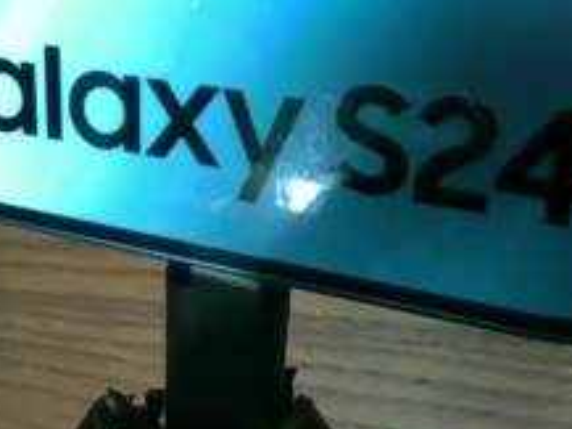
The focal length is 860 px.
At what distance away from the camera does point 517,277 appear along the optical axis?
0.220 feet

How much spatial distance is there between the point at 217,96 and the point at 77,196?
0.018 metres

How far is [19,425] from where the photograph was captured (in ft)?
0.982

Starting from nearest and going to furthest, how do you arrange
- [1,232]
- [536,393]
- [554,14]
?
[554,14] < [536,393] < [1,232]

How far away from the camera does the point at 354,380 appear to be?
0.256m

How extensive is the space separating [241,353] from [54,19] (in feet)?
0.120

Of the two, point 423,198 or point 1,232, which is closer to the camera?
point 423,198

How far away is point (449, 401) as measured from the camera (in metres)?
0.247

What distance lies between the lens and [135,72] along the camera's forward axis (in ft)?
0.230

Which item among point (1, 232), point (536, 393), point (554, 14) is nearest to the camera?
point (554, 14)

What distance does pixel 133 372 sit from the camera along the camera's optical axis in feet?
0.925

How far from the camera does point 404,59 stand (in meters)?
0.063

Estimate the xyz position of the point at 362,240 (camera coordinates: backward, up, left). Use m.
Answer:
(-0.070, -0.002, -0.006)

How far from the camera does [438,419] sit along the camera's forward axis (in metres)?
0.249

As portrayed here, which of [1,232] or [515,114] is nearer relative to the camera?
[515,114]

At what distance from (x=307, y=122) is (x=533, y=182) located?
17mm

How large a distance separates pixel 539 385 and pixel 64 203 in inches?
7.42

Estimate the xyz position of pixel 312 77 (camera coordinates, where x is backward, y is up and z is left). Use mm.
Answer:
(-66, 11, -2)

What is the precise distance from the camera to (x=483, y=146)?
64 millimetres

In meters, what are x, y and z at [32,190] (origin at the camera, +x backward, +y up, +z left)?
(-0.079, 0.002, 0.024)

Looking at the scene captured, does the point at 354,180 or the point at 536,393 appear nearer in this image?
the point at 354,180
